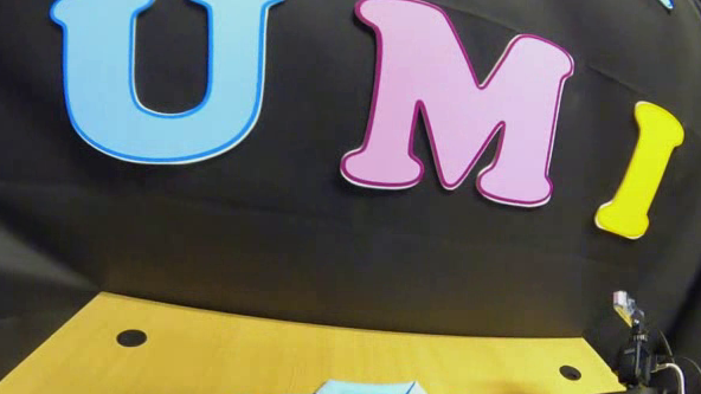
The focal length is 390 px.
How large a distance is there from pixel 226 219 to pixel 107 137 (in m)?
0.23

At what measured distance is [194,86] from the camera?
445 mm

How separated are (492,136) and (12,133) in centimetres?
73.0

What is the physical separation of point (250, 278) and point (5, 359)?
564mm

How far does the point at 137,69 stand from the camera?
1.390 feet

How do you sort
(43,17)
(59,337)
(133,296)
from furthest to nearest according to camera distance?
1. (133,296)
2. (59,337)
3. (43,17)

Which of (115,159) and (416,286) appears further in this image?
(416,286)

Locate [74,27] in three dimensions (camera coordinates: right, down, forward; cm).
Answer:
(-35.3, -29.7, 38.0)

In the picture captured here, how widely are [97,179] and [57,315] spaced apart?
38.0cm

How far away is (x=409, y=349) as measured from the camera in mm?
649

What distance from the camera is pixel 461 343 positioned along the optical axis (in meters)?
0.69

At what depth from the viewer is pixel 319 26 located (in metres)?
0.44

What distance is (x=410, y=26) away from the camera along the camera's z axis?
454 millimetres

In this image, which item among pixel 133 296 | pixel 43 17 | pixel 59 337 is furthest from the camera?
pixel 133 296

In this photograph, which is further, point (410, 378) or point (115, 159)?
point (410, 378)

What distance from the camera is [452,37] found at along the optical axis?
463 millimetres

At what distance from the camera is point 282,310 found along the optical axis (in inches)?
25.46

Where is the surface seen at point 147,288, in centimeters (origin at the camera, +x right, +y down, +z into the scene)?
(-37.3, 18.9, 60.9)

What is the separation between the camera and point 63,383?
1.175ft

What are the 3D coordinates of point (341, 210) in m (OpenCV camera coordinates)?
(-0.012, 0.021, 0.550)

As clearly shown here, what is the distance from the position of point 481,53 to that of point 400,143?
19.3cm

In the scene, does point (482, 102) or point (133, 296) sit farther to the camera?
point (133, 296)

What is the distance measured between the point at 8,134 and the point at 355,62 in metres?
0.55
